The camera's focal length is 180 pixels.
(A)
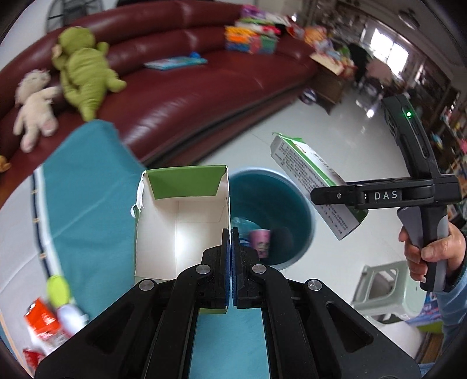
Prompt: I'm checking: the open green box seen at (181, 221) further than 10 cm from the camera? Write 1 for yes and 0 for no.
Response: 1

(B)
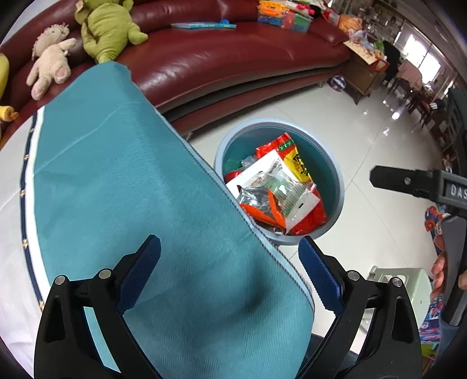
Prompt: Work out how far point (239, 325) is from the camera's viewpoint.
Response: 12.5 cm

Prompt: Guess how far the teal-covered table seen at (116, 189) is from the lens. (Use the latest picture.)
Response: 16.3 cm

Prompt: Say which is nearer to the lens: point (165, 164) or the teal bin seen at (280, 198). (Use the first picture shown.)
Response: The teal bin seen at (280, 198)

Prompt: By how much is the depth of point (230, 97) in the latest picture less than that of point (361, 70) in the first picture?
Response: 167.4 cm

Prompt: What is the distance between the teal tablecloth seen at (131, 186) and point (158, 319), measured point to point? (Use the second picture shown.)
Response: 13.1 cm

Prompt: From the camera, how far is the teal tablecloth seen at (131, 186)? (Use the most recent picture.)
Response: 16.4 cm

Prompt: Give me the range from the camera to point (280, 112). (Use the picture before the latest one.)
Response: 135.5 cm

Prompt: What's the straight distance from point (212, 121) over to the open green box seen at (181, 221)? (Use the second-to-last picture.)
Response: 57.8 cm

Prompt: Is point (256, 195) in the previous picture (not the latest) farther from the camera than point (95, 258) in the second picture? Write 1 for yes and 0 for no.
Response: 1

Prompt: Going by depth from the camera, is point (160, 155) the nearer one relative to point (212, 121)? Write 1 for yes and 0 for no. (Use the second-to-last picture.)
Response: 1

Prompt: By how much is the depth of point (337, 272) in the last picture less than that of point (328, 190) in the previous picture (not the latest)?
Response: 9.7 cm

